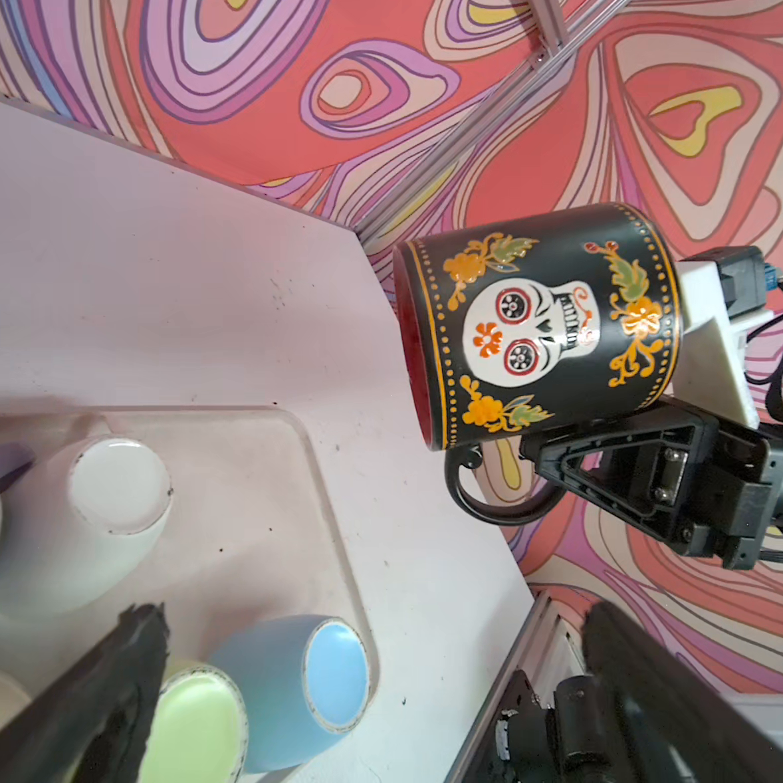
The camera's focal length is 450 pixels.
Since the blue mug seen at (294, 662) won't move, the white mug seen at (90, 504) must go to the right in the image to meet it.
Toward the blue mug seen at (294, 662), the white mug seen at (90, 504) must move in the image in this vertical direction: down.
